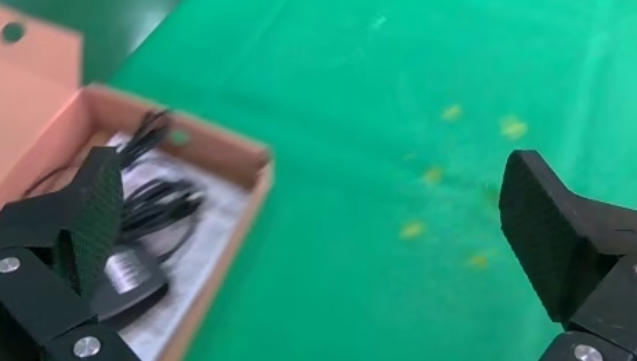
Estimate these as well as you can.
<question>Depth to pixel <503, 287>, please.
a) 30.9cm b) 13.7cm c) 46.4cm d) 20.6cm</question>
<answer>c</answer>
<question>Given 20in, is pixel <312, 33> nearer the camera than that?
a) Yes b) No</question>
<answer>b</answer>
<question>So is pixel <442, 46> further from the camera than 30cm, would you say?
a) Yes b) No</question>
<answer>a</answer>
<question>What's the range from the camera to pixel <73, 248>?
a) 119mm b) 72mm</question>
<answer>a</answer>
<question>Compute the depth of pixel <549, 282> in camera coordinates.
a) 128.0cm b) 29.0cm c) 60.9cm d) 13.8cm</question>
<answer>d</answer>
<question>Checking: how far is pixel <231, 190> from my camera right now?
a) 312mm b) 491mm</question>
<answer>b</answer>
